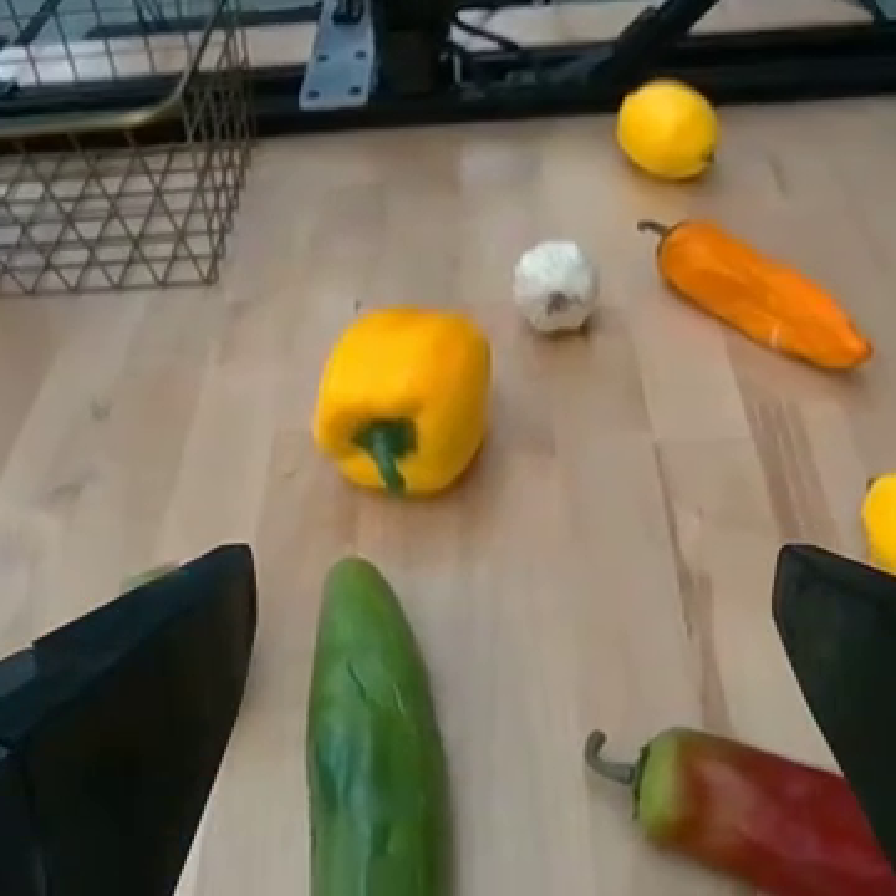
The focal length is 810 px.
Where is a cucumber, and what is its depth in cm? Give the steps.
Location: (377, 745)
Endpoints: (307, 726), (436, 726)
Apparent span = 436 − 307 = 129 px
True span ≈ 4.5 cm
Distance = focal length × true span / apparent span = 810 × 4.5 / 129 = 28.3 cm
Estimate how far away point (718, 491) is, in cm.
36.7
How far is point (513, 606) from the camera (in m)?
0.34
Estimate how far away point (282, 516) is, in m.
0.38
